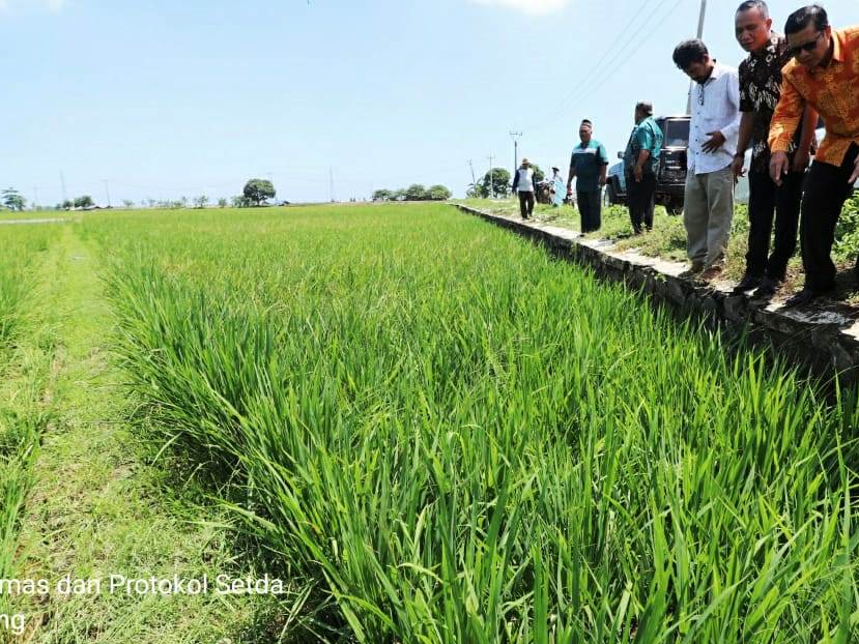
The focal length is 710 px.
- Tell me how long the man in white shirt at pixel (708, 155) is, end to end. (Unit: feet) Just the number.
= 5.1
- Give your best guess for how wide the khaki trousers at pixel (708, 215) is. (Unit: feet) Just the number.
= 1.0
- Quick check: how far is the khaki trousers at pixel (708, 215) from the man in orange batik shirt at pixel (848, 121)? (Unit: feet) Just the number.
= 4.2
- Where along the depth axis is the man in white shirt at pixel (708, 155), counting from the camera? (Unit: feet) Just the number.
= 14.9
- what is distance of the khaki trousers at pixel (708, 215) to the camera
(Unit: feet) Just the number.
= 15.0
